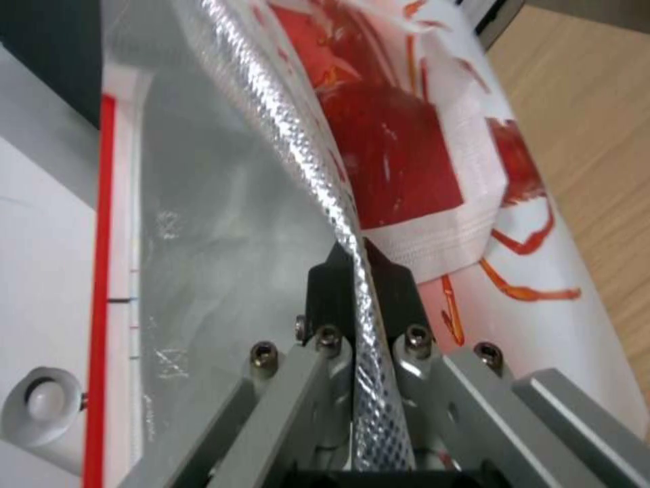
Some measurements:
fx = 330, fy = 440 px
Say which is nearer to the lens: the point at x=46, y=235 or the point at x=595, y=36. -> point at x=595, y=36
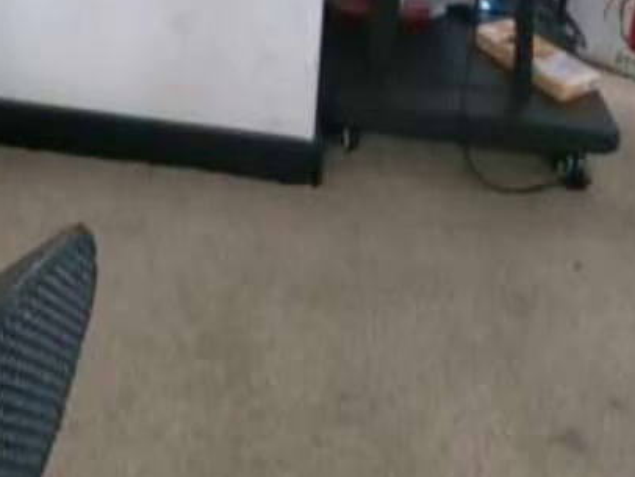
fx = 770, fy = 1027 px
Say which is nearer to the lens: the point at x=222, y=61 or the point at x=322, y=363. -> point at x=322, y=363
